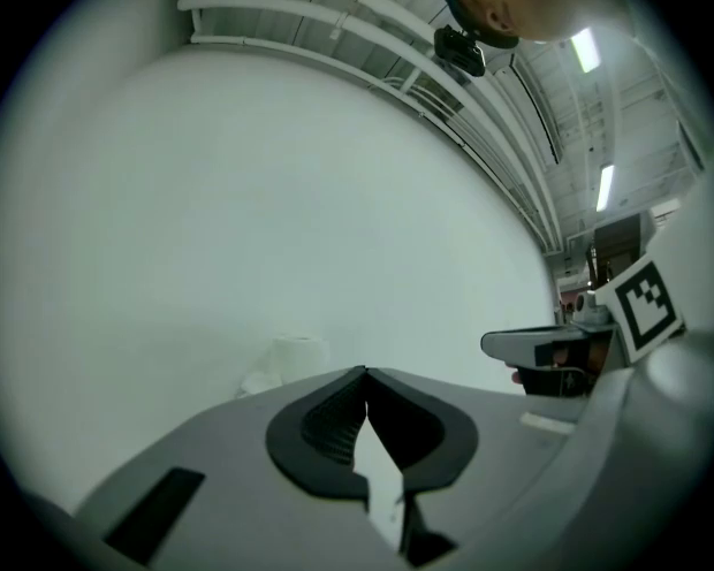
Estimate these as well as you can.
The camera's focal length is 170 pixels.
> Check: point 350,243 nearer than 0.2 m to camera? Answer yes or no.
No
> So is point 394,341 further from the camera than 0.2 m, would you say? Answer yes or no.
Yes
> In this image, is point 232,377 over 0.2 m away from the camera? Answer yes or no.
Yes
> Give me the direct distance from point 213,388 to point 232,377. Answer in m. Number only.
0.042
